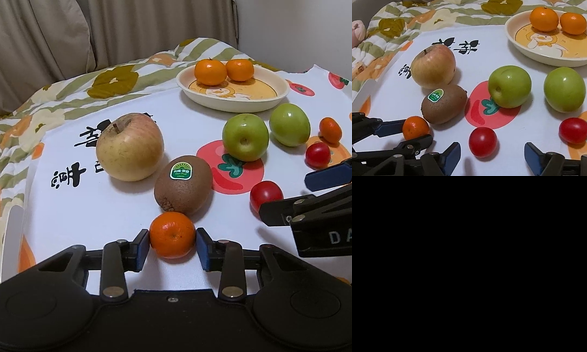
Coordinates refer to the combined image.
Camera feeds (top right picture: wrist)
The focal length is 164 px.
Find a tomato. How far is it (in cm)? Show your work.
Pixel: (482, 142)
Opposite edges: (480, 127), (485, 157)
Span in the image = sqrt((485 - 480)**2 + (157 - 127)**2) = 30 px
Real span ~ 3.3 cm
Distance from the camera = focal length * real span / span in the image = 164 * 3.3 / 30 = 18.0 cm
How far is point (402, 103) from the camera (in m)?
0.250
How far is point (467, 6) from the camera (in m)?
0.887
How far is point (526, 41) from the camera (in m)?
0.288
